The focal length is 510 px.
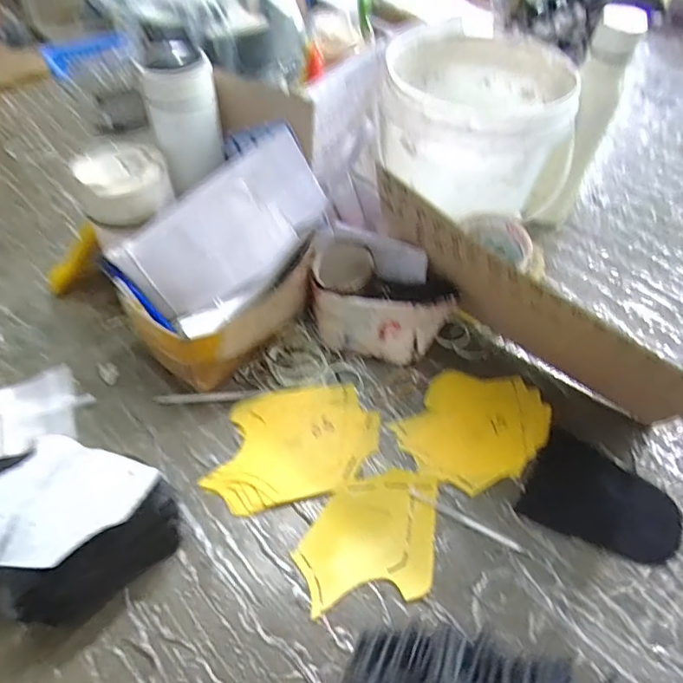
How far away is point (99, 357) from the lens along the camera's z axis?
53.2cm

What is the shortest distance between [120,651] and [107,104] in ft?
2.500

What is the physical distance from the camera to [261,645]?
38.0 cm

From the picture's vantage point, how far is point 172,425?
490mm

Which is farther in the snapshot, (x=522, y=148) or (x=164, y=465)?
(x=522, y=148)

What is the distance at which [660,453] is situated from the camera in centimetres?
48.8

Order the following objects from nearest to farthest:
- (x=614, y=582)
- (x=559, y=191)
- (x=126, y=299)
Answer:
1. (x=614, y=582)
2. (x=126, y=299)
3. (x=559, y=191)

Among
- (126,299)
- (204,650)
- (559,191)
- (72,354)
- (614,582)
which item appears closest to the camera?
(204,650)

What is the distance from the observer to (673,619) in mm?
395

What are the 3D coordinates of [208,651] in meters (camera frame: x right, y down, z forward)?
(-0.097, 0.226, 0.375)

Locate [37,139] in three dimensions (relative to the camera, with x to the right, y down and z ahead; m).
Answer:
(-0.447, -0.298, 0.758)

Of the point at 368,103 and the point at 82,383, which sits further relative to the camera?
the point at 368,103

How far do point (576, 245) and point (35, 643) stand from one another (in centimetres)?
69.6

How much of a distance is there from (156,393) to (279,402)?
124 mm

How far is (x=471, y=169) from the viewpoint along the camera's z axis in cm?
54.6

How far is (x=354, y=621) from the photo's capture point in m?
0.393

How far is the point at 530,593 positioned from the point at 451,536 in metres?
0.072

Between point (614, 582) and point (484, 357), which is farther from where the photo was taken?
point (484, 357)

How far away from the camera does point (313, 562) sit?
16.36 inches

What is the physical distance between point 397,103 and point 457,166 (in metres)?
0.091

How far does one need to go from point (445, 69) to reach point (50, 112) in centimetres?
60.4

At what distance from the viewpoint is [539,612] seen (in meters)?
0.398

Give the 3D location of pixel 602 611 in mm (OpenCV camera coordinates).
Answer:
(203, 210, 401)
